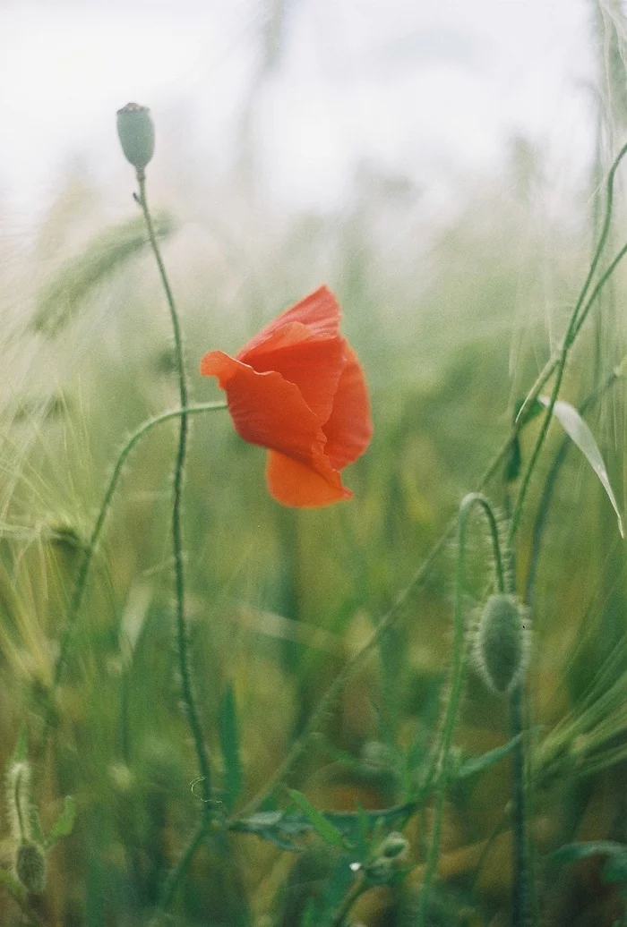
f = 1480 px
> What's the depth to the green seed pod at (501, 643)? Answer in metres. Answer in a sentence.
The distance between the lens and the green seed pod at (501, 643) is 0.308 m.
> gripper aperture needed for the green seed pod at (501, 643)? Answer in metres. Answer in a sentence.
Edge to edge, the green seed pod at (501, 643) spans 0.011 m.
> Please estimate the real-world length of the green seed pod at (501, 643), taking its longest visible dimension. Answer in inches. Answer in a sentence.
The longest visible dimension of the green seed pod at (501, 643) is 0.8 in.
